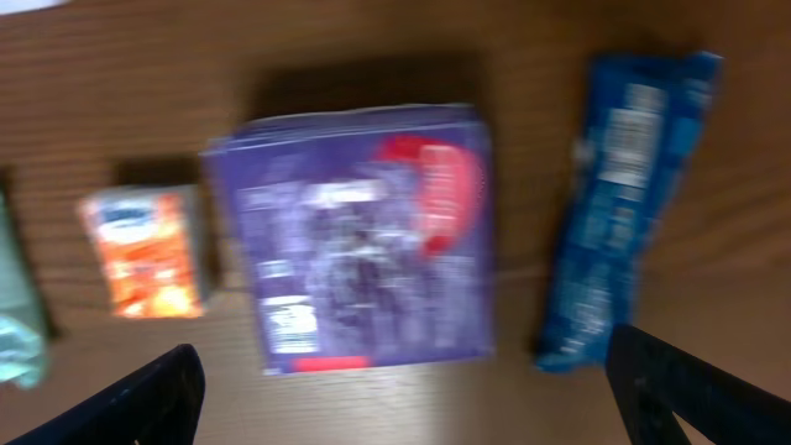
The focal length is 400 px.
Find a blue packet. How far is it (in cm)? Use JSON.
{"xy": [649, 97], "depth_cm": 19.1}
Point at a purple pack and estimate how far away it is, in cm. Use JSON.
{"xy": [352, 186], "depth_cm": 17.6}
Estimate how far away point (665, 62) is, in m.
0.20
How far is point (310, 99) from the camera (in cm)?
21.9
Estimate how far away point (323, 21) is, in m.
0.21
